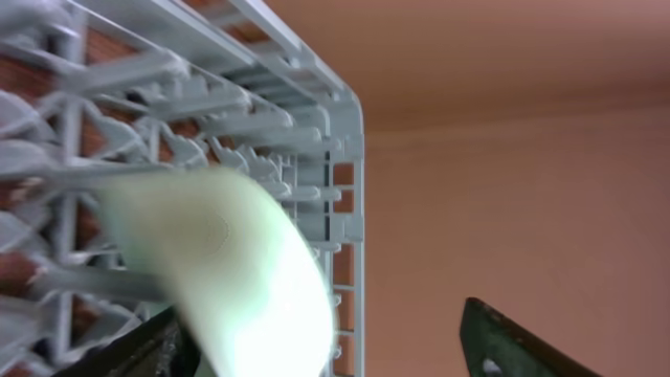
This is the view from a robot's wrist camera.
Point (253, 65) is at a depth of 258 mm.
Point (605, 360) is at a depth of 465 mm.
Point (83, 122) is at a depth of 197 mm.
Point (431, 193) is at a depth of 559 mm.
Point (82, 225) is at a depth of 194 mm.
